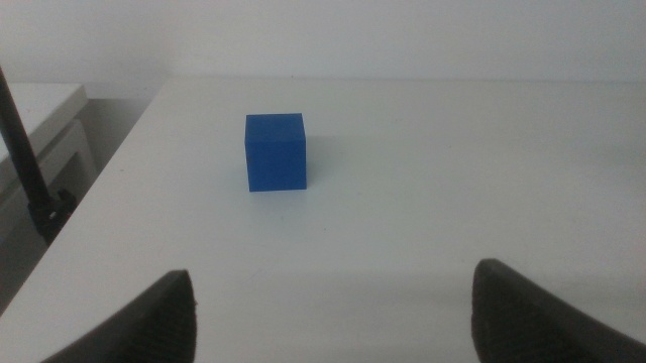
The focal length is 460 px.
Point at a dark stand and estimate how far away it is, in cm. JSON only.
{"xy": [50, 211], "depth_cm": 44.9}
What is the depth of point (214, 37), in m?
0.600
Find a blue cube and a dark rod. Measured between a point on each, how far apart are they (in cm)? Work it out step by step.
Blue cube: at (275, 132), depth ≈ 38.3 cm
Dark rod: at (14, 135), depth ≈ 41.5 cm
Difference in the image plane ≈ 24.0 cm
Depth difference = 41.5 − 38.3 = 3.2 cm
Straight-line distance = √(difference in the image plane² + depth difference²) = √(24.0² + 3.2²) = 24.2 cm
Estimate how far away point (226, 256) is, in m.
0.336
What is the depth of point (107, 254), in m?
0.337
